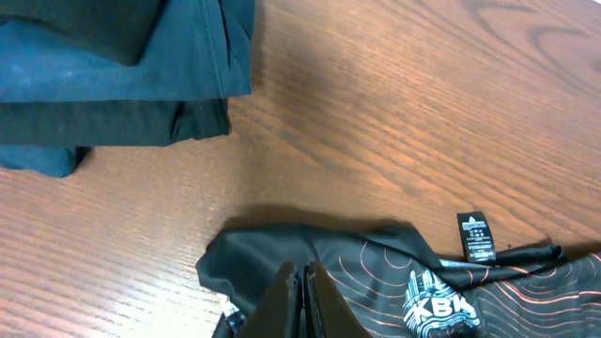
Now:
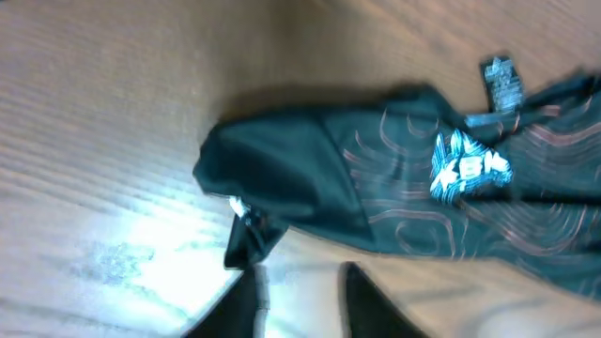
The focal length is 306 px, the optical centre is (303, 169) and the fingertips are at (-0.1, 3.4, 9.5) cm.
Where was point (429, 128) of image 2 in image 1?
[404, 264]
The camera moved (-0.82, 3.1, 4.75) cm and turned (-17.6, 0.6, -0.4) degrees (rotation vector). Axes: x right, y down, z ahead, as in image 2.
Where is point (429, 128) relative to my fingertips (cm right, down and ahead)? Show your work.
In image 1: (404, 264)
Lens distortion: small
Without the rotation = (404, 264) rotated by (17.6, -0.6, 0.4) degrees = (396, 168)
Disparity in y = 168 − 128 = 40 px
Pixels from centre = 168 − 169 = -1 px
Depth = (focal length × move down − pixels from centre × move ahead) / disparity = (306 × 3.1 − (-1) × 4.75) / 40 = (948.6 − (-4.75)) / 40 = 953.35 / 40 = 23.8 cm
Right of the camera = (x − centre x) × depth / focal length = (429 − 303) × 23.8 / 306 = 9.8 cm
Down from the camera = (y − centre y) × depth / focal length = (128 − 169) × 23.8 / 306 = -3.2 cm
Offset = (right, down, depth) − fingertips = (9.8, -3.2, 23.8) − (-0.1, 3.4, 9.5) = (9.9, -6.6, 14.3) cm
Would the fingertips close on that exact spot? no
